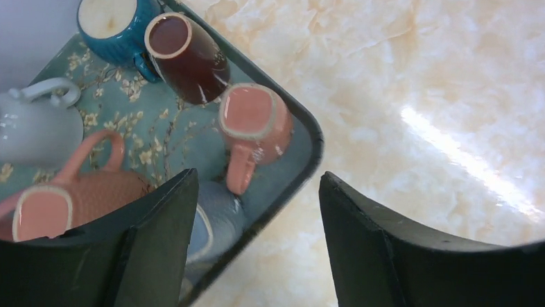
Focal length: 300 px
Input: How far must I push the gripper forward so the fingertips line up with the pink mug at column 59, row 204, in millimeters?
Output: ~23 mm
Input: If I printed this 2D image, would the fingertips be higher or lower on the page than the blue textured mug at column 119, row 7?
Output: Lower
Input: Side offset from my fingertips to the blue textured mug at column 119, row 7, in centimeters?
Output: Left: 12.9 cm
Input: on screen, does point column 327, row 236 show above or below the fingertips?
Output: Below
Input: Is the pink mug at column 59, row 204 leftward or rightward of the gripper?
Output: Left
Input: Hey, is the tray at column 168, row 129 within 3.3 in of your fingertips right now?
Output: No
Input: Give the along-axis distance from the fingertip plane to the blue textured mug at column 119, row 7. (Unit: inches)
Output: ~7.7 in
